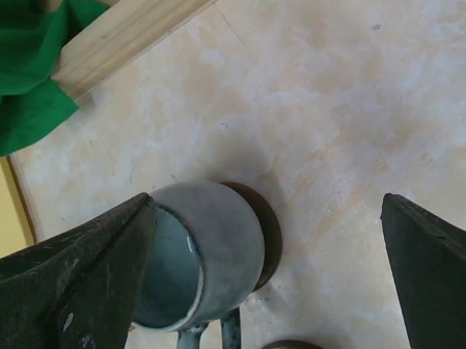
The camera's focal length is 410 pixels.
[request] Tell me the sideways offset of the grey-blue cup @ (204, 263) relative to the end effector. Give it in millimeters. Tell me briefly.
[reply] 39 mm to the left, roughly.
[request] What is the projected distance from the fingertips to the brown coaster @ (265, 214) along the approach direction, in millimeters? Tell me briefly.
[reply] 80 mm ahead.
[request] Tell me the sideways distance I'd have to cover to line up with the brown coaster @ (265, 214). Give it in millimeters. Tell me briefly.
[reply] I'd say 8 mm to the left.
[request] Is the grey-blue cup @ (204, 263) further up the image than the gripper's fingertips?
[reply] No.
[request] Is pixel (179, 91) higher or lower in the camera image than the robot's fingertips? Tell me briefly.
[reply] Pixel (179, 91) is higher in the camera image.
